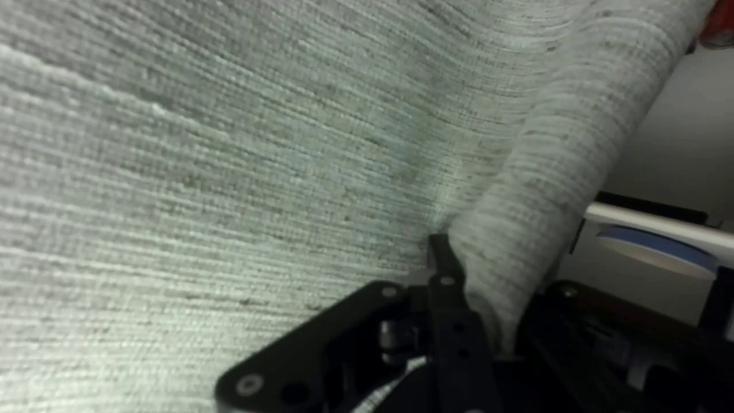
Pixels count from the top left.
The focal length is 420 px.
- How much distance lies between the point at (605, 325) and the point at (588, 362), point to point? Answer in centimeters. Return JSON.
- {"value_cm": 2.9}
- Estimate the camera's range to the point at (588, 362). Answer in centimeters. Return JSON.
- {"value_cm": 8.5}
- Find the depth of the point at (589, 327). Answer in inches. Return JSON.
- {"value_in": 4.4}
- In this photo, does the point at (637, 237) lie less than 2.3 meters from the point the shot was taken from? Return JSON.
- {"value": true}
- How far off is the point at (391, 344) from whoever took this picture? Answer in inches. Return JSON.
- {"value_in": 4.8}
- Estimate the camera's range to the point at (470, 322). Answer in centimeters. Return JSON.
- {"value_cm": 9.9}
